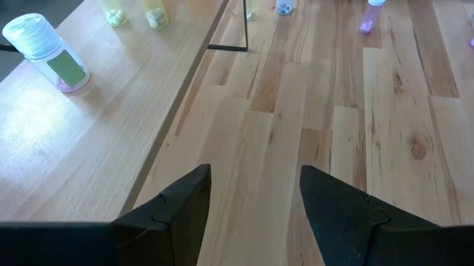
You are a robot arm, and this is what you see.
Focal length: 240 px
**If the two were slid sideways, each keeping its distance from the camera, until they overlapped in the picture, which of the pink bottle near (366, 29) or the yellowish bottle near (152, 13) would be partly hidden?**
the pink bottle

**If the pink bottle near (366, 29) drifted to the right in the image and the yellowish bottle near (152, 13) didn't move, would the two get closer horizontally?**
no

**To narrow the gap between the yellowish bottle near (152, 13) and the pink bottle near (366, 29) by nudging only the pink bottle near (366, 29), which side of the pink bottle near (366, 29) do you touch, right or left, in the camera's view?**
right

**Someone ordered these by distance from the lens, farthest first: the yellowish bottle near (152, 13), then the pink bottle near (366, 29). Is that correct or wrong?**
wrong

